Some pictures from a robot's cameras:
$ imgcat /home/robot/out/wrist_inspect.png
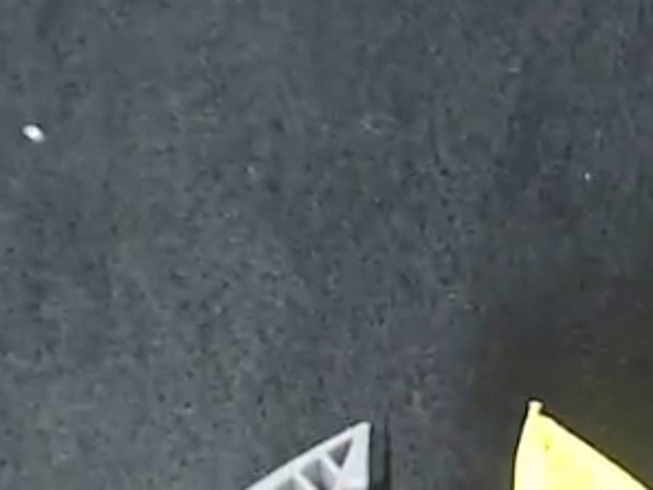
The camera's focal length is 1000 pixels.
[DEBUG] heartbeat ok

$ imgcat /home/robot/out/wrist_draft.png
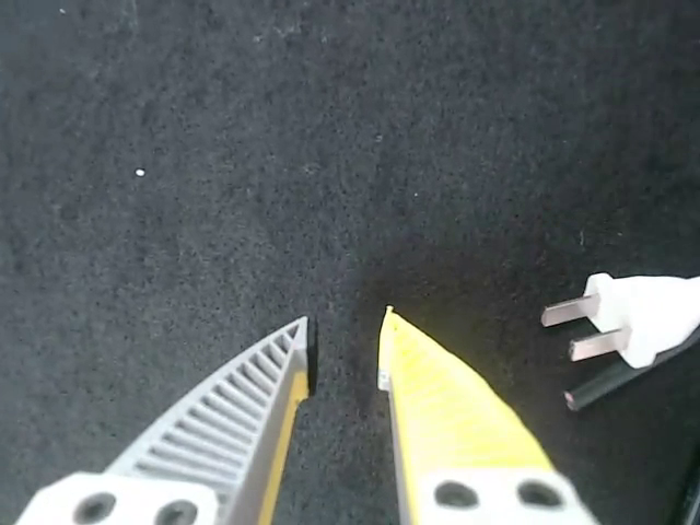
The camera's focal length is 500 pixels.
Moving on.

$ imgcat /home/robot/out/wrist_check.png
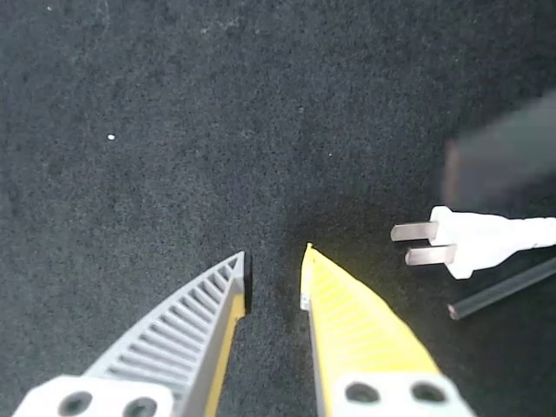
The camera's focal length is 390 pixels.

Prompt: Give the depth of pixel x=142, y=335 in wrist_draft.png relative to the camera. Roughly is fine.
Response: 15 cm.

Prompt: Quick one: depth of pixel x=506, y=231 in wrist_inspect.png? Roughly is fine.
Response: 14 cm.

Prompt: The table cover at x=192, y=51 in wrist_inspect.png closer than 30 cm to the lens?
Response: Yep.

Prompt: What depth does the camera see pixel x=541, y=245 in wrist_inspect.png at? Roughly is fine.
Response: 14 cm.

